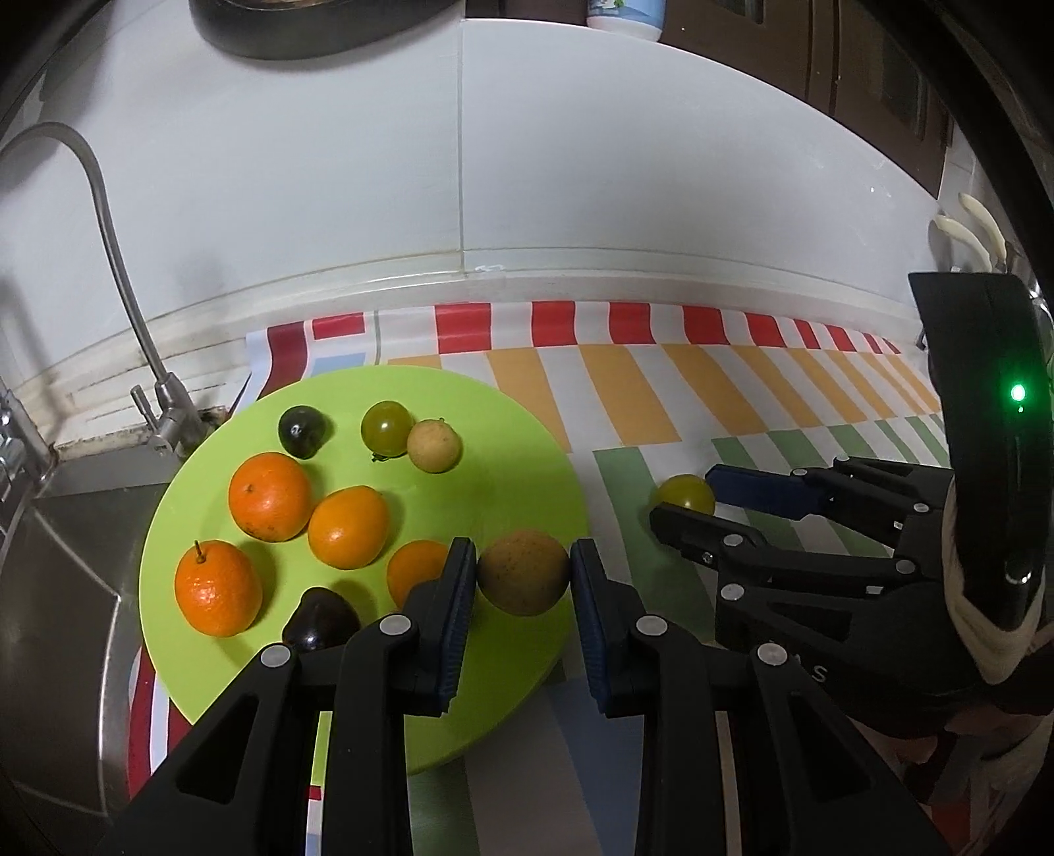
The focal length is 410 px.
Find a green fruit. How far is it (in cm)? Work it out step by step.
Pixel: (386, 428)
Edge pixels: (377, 458), (394, 401)
Size in pixels = sqrt((394 - 377)^2 + (458 - 401)^2) = 59 px
Actual size: about 2.9 cm
Depth = focal length * actual size / size in pixels = 410 * 2.9 / 59 = 20.2 cm
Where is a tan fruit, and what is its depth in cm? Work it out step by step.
Pixel: (433, 446)
Edge pixels: (406, 446), (462, 446)
Size in pixels = 462 - 406 = 56 px
Actual size: about 2.7 cm
Depth = focal length * actual size / size in pixels = 410 * 2.7 / 56 = 19.8 cm
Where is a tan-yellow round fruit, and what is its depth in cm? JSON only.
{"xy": [522, 571], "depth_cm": 11.0}
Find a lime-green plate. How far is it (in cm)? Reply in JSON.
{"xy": [521, 435], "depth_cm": 19.7}
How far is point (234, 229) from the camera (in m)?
0.213
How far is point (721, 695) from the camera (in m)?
0.060
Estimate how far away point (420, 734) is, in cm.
10.3
